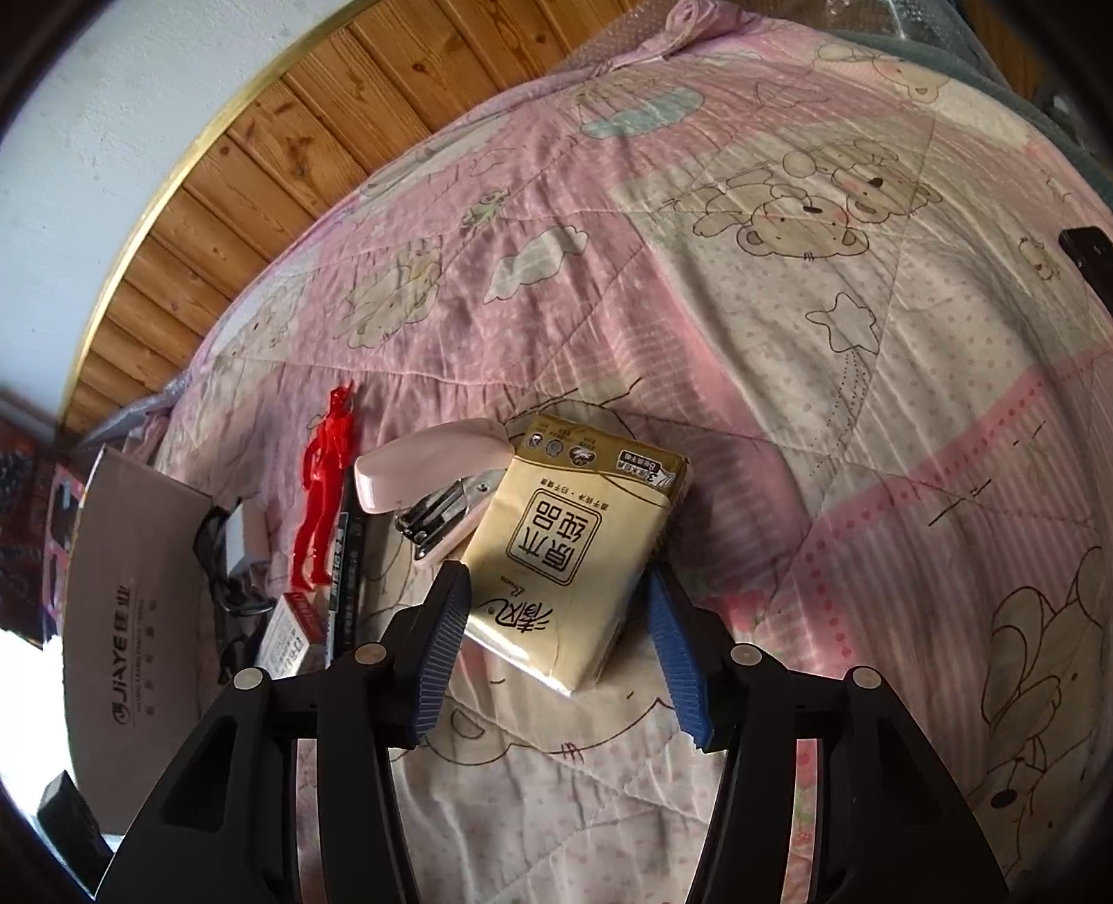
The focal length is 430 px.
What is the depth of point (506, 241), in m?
0.234
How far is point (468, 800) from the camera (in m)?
0.116
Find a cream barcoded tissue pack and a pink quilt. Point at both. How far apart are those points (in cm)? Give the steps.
Cream barcoded tissue pack: pixel (562, 544), depth ≈ 11.8 cm
Pink quilt: pixel (774, 252), depth ≈ 15.3 cm
Difference in the image plane ≈ 14.9 cm
Depth difference = 15.3 - 11.8 = 3.5 cm
Straight-line distance = √(difference in the image plane² + depth difference²) = √(14.9² + 3.5²) = 15.3 cm
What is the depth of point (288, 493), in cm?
23.3
